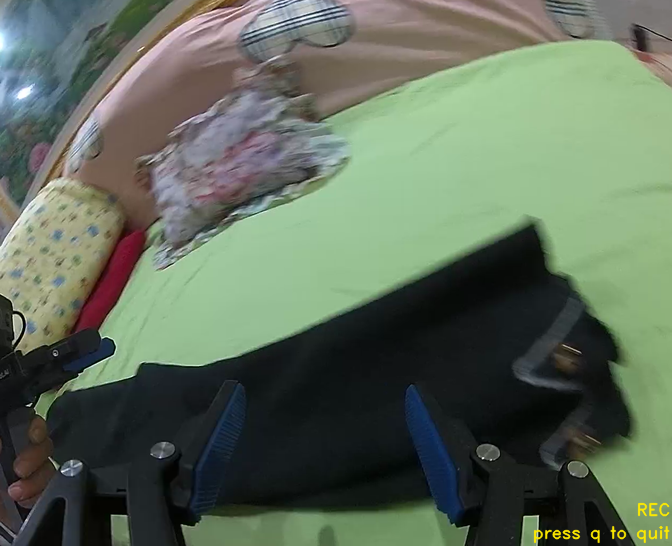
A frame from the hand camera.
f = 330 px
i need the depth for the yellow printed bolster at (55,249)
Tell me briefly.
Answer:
Looks like 59.4 cm.
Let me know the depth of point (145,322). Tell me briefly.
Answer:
Approximately 49.0 cm.
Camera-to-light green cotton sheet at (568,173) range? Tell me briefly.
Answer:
About 24.5 cm.
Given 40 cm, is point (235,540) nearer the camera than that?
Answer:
yes
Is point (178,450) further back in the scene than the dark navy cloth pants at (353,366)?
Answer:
no
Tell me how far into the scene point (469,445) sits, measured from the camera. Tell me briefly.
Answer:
I'd say 7.6 cm.
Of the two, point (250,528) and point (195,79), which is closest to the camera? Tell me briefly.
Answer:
Point (250,528) is closer.
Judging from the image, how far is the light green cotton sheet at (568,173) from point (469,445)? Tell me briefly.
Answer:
roughly 28.9 cm
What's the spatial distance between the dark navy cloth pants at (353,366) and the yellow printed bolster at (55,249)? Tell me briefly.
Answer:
It's about 82.1 cm.
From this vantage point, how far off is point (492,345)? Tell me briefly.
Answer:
Close to 15.2 cm.
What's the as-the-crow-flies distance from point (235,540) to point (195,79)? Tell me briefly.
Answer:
The distance is about 71.2 cm.
